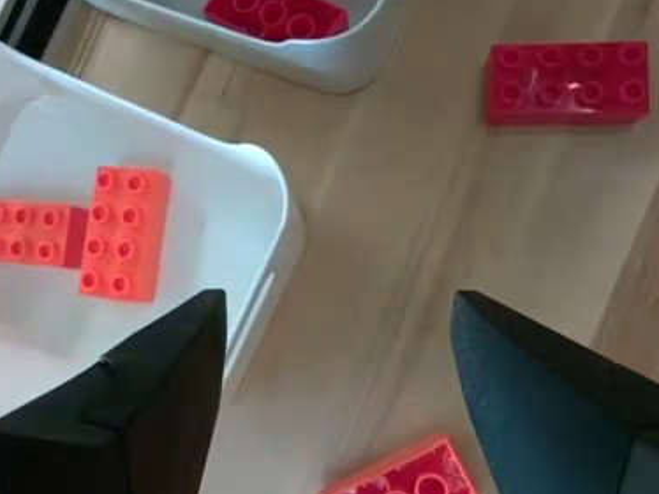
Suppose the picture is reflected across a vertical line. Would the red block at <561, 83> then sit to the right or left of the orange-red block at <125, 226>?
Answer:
left
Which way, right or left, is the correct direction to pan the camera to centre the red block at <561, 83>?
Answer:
right
